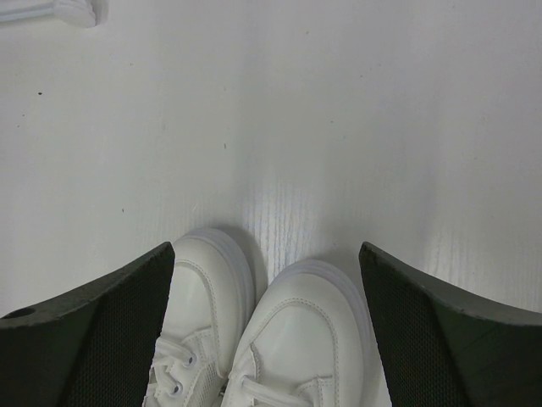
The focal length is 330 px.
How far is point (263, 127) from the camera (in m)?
0.260
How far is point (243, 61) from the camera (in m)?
0.267
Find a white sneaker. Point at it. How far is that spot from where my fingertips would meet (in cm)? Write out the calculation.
Where the fingertips would meet: at (265, 250), depth: about 14.9 cm
White sneaker: at (306, 338), depth: about 19.9 cm
Ahead = object depth - fingertip depth = 19.9 - 14.9 = 5.0 cm
Right of the fingertips: about 2.4 cm
Down from the fingertips: about 6.0 cm
Straight-line distance = sqrt(ahead^2 + right^2 + down^2) = sqrt(5.0^2 + 2.4^2 + 6.0^2) = 8.2 cm
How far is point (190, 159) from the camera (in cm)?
28.3
